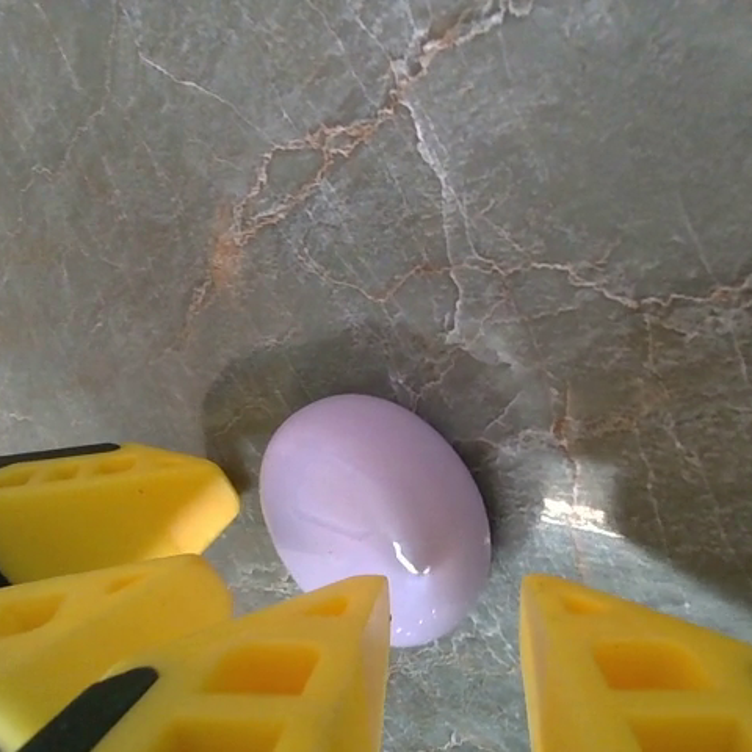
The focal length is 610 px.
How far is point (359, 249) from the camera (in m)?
0.111
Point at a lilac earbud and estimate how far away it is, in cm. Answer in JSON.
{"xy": [368, 492], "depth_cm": 10.0}
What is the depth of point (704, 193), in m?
0.075
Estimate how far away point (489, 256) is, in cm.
9.6
